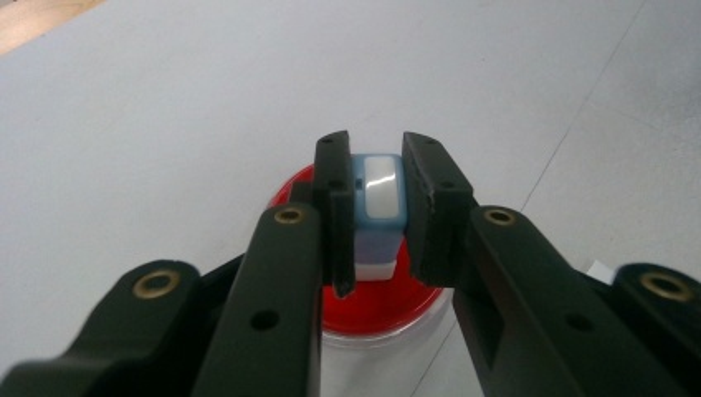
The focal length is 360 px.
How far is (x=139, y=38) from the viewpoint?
22.2 centimetres

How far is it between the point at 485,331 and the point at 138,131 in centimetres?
18.7

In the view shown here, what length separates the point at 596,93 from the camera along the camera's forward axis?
0.643ft

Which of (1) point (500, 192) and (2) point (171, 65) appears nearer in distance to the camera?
(1) point (500, 192)

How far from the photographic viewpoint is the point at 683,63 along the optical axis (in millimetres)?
207

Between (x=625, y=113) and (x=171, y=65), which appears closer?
(x=625, y=113)

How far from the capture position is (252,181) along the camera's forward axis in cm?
16.9

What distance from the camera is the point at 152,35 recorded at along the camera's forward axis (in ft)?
0.732

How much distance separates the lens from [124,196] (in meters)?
0.165

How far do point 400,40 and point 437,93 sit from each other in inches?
1.92

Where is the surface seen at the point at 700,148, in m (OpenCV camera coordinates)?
(0.173, -0.025, 0.176)

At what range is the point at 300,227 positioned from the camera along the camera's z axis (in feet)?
0.245

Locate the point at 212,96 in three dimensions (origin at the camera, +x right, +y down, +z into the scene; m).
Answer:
(-0.076, -0.056, 0.196)

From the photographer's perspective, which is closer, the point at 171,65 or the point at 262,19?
the point at 171,65

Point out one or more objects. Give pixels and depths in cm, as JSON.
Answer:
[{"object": "round red dish", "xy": [414, 300], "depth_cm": 12.7}]

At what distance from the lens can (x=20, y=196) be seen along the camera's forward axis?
0.165 metres

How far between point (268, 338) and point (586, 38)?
0.260m

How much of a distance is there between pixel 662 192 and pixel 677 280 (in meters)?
0.134
